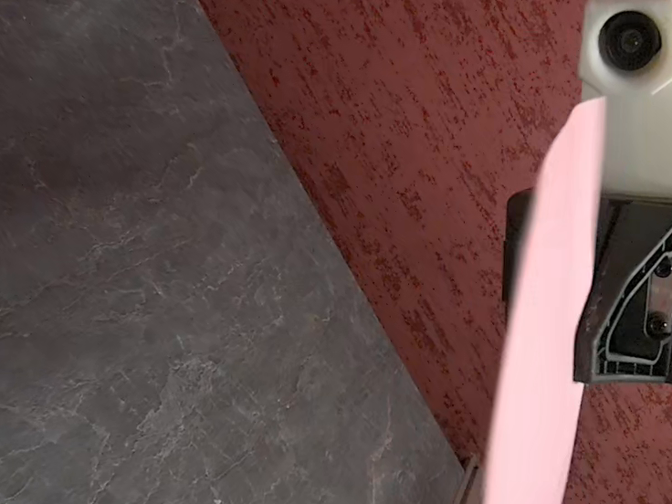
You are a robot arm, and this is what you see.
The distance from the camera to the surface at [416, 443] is 72.1 centimeters.
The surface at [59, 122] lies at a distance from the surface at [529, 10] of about 49.0 centimeters.
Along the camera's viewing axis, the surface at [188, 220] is 60.5 centimeters out.
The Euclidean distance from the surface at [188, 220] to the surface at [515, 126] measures 38.6 centimeters.
